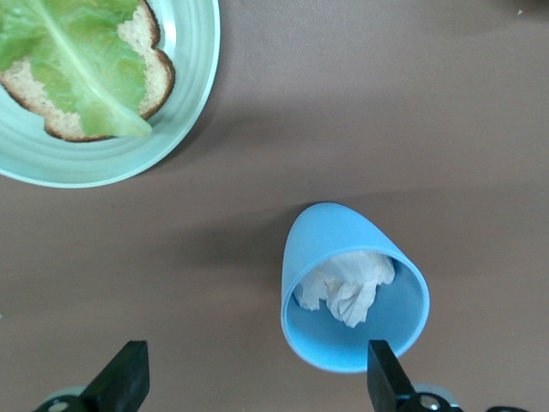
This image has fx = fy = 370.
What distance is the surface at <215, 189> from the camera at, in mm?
275 mm
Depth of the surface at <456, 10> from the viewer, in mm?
241 mm
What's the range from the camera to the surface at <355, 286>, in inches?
9.6 in
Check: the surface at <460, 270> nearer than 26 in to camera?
yes
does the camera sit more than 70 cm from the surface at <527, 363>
no
